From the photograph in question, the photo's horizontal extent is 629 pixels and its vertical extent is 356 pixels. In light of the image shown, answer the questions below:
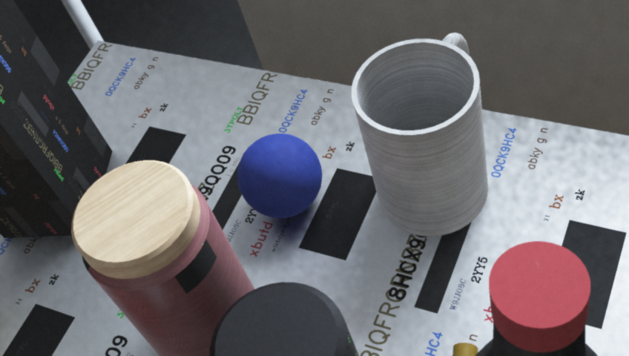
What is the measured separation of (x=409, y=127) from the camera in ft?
1.84

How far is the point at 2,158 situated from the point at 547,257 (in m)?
0.39

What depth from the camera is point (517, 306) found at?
252 millimetres

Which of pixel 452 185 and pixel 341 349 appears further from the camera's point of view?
pixel 452 185

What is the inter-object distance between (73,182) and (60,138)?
3.4 cm

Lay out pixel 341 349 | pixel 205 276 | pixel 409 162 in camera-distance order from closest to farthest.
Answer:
pixel 341 349, pixel 205 276, pixel 409 162

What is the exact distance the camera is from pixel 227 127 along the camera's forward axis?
0.64 m

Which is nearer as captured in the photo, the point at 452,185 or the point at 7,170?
the point at 452,185

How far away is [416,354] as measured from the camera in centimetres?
49.7

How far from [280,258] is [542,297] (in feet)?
1.05

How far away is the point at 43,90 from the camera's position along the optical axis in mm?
554

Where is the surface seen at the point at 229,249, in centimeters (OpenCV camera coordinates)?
(-4.7, 4.0, 46.6)

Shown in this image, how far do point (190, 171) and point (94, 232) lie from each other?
0.20 meters

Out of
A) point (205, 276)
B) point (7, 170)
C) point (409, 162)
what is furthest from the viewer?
point (7, 170)

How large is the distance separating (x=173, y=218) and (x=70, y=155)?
19.9cm

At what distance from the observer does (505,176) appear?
558 mm

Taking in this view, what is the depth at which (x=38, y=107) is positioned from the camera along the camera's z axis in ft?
1.79

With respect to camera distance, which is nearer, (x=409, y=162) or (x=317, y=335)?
(x=317, y=335)

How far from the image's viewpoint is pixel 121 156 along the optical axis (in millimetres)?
643

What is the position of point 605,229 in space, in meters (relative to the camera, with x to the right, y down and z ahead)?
(0.180, 0.032, 0.520)

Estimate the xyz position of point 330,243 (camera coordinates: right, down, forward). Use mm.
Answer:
(11, 44, 556)

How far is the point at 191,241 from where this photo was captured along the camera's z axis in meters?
0.42

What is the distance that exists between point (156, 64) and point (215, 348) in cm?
36.2
